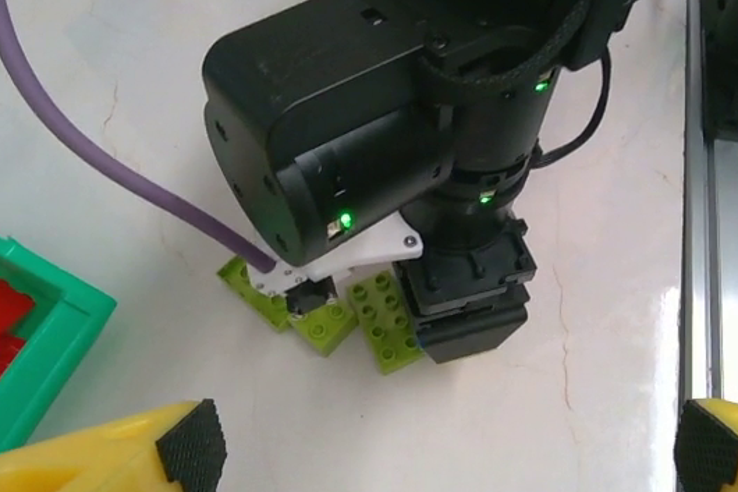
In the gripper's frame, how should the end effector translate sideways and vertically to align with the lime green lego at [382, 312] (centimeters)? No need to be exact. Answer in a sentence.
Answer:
The in-plane displacement from the gripper axis to the lime green lego at [382, 312] amounts to 4 centimeters left and 13 centimeters down.
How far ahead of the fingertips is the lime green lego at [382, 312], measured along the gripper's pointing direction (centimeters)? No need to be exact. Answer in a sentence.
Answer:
The fingertips would draw level with the lime green lego at [382, 312] after a forward move of 22 centimeters.
